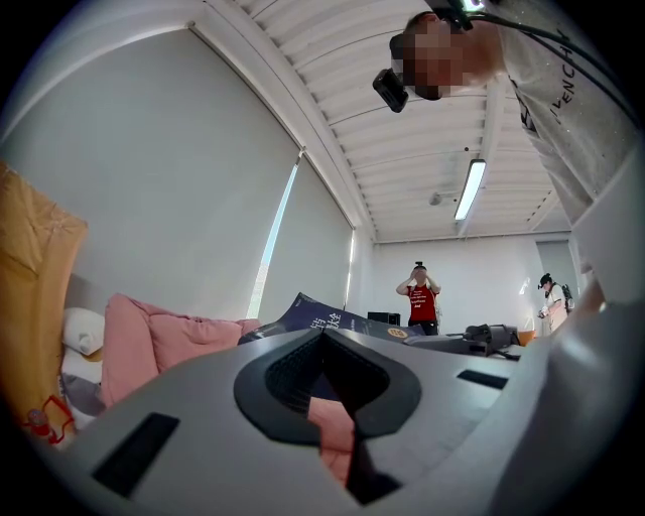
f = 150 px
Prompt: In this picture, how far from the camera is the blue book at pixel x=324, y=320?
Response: 0.25 m

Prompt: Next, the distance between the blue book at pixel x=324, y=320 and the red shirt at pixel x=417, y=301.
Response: 1.76 m

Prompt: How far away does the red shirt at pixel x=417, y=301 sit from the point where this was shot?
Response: 1.54 m

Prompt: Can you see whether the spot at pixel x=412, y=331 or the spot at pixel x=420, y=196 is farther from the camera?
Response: the spot at pixel x=420, y=196

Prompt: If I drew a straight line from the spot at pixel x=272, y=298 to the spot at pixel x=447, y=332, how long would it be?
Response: 3.17 m

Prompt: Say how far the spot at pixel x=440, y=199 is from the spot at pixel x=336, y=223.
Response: 1.57 m

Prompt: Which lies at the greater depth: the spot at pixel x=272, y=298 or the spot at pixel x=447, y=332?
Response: the spot at pixel x=447, y=332

